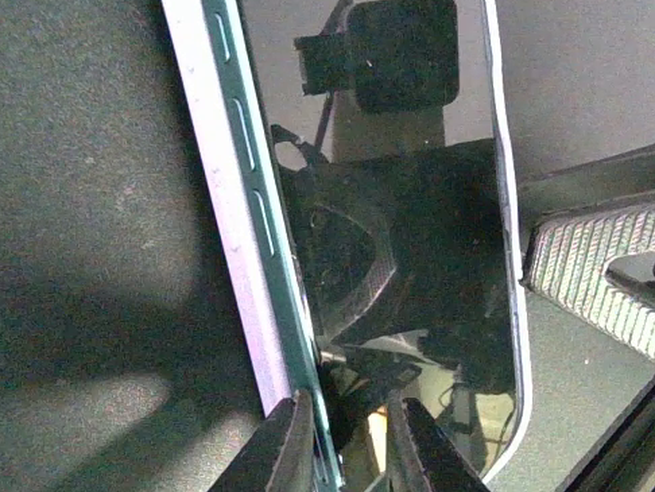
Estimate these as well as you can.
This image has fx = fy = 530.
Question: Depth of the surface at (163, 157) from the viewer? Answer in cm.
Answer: Approximately 9.1cm.

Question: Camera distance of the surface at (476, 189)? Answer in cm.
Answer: Approximately 12.6cm.

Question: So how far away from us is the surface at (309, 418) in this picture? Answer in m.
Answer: Approximately 0.088m.

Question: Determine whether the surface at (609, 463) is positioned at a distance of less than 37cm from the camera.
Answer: Yes.

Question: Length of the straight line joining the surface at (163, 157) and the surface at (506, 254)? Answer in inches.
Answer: Approximately 3.4in.

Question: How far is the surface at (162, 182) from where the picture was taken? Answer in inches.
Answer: Approximately 3.6in.

